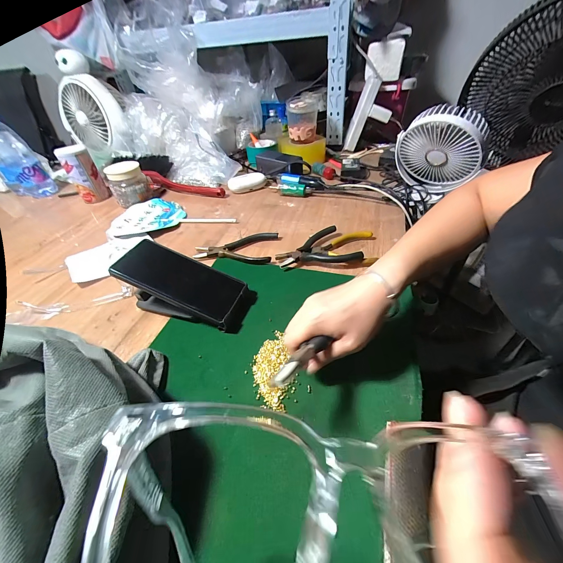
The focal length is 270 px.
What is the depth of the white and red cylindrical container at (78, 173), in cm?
65.7
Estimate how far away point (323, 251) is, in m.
0.42
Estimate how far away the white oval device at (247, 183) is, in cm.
65.1
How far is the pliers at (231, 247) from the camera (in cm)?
47.2
